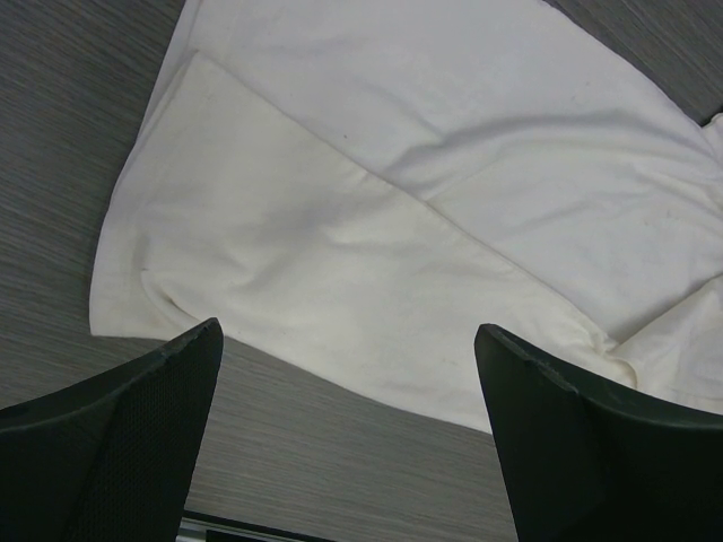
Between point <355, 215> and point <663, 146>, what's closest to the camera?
point <355, 215>
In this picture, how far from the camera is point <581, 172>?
0.36 metres
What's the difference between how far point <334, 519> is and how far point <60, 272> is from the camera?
0.10 metres
